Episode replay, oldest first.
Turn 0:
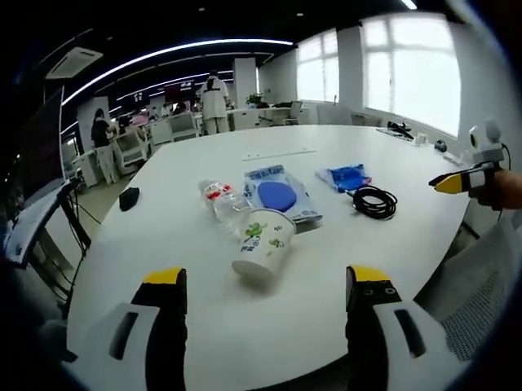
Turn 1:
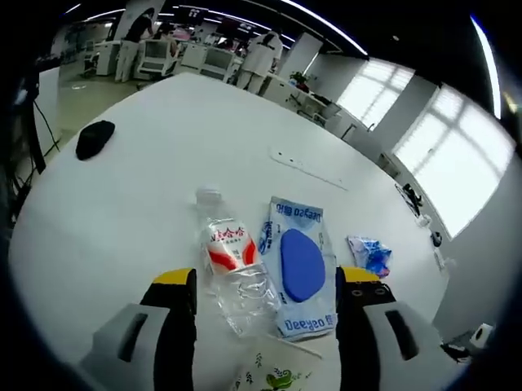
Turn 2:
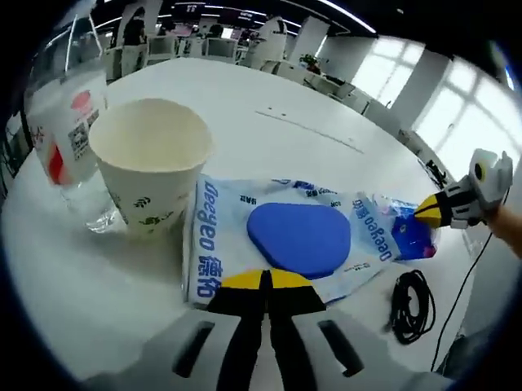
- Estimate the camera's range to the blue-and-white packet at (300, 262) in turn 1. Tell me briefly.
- It's roughly 22.5 centimetres from the lens.
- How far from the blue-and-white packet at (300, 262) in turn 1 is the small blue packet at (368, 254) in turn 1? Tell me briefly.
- Around 15.5 centimetres.
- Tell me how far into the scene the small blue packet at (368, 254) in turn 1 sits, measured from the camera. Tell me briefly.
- 27.0 centimetres.
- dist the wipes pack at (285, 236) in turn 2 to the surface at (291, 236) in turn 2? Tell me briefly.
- Estimated: 0.5 centimetres.
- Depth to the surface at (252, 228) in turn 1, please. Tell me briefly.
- It's 24.4 centimetres away.
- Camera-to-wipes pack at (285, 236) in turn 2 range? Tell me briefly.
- About 13.9 centimetres.
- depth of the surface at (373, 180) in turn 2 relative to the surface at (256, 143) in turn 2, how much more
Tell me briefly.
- by 6.5 centimetres
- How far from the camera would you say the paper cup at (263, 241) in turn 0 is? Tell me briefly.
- 19.3 centimetres, roughly.
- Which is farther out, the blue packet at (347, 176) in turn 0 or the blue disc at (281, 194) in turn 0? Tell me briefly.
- The blue packet lies farther out.
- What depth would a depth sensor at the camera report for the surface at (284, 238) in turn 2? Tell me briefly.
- I'd say 13.8 centimetres.
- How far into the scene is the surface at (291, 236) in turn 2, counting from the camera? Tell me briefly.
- I'd say 14.1 centimetres.
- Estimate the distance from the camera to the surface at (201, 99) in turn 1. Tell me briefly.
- I'd say 48.1 centimetres.
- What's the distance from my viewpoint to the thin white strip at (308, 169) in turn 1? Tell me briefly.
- Somewhere near 46.2 centimetres.
